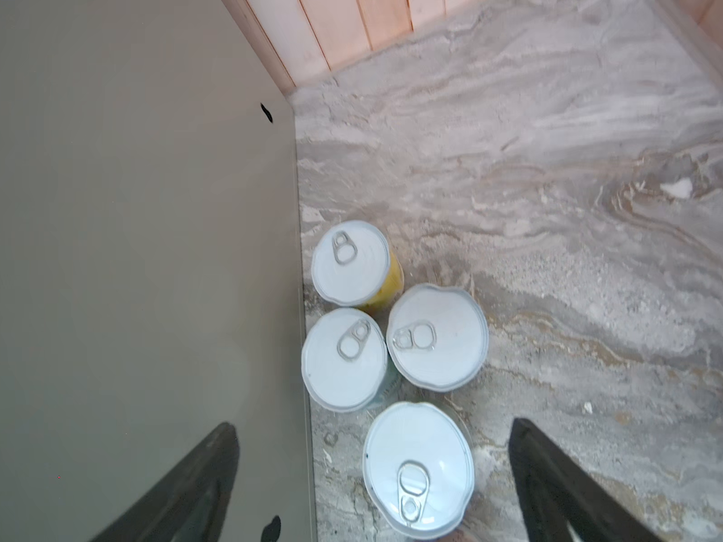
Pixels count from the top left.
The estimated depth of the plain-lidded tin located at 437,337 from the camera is 227 mm.
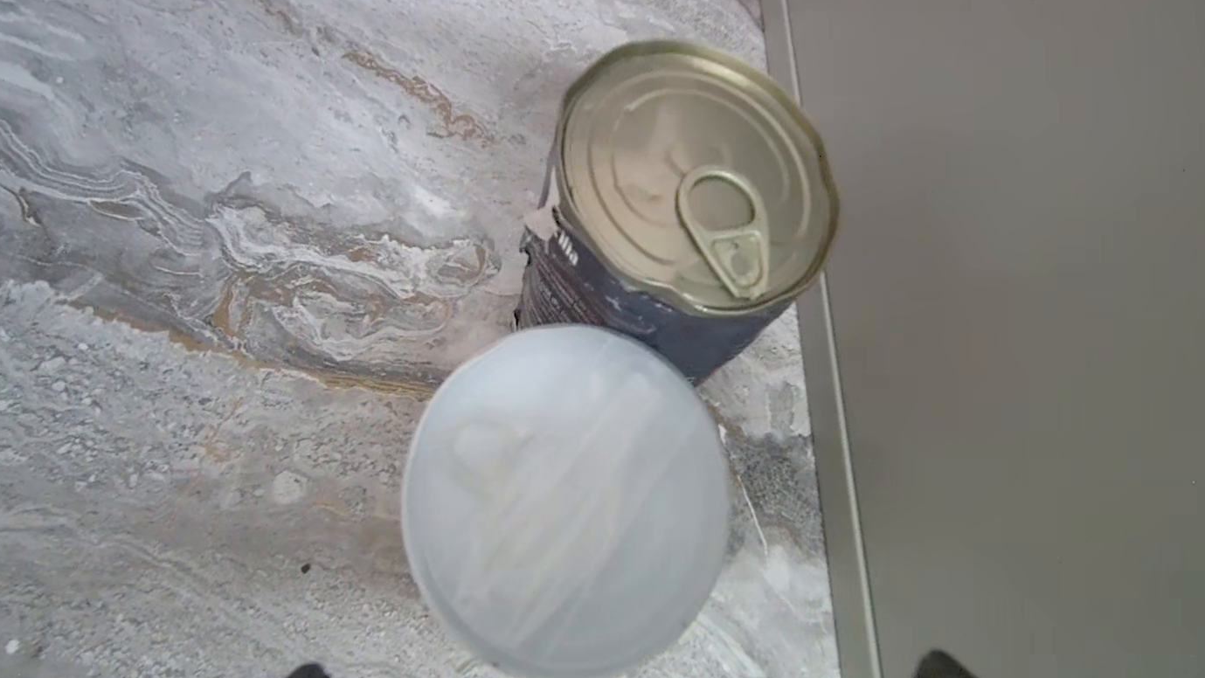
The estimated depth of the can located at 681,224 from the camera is 139 mm.
